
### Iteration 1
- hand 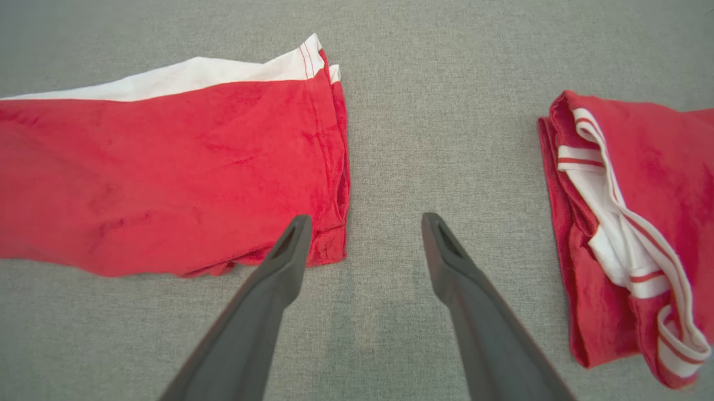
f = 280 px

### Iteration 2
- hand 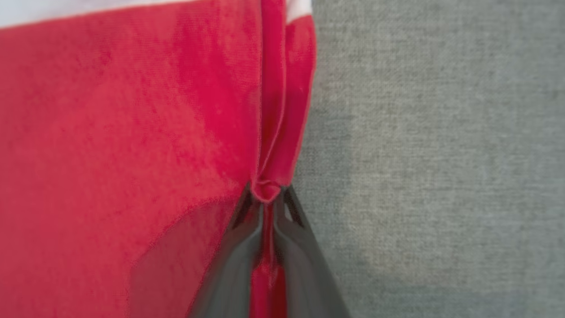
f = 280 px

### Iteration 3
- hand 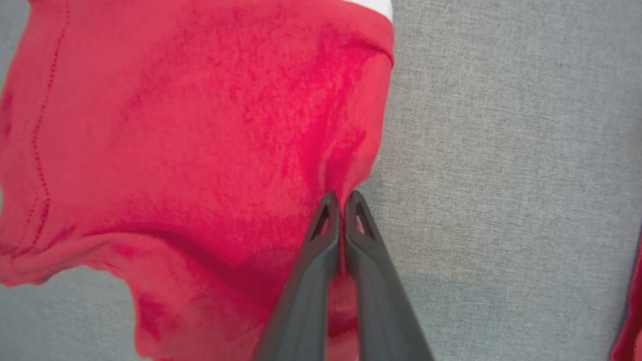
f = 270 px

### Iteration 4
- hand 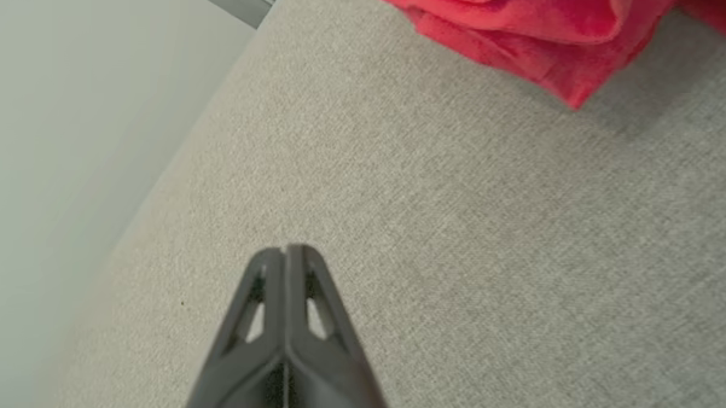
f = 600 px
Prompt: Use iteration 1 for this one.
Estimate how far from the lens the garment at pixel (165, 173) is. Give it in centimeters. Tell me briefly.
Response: Somewhere near 20.2 centimeters.

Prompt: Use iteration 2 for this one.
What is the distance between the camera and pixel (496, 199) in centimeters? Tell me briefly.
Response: 10.1 centimeters from the camera.

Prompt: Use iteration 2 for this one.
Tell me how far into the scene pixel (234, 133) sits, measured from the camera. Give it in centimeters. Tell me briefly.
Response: Roughly 8.9 centimeters.

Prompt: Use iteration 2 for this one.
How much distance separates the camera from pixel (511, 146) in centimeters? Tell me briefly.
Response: About 10.0 centimeters.

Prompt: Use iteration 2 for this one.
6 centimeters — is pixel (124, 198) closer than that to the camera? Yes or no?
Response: No.

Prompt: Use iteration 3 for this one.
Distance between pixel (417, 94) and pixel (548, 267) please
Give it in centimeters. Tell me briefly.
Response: Just about 12.6 centimeters.

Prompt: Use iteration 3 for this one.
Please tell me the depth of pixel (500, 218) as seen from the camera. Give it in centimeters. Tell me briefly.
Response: About 15.0 centimeters from the camera.

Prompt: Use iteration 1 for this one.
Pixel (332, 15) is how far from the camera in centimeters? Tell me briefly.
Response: That's 26.1 centimeters.

